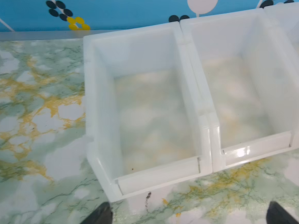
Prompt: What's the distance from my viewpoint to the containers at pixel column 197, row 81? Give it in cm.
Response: Depth: 18.6 cm.

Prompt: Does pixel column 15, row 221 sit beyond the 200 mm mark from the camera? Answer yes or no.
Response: yes

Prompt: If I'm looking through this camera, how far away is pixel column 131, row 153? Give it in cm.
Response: 25.2 cm from the camera.

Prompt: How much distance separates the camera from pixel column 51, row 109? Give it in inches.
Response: 11.7 in.

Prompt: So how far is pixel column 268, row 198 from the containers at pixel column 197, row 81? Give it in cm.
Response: Looks like 17.0 cm.

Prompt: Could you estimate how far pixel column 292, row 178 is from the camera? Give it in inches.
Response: The camera is 7.7 in from pixel column 292, row 178.

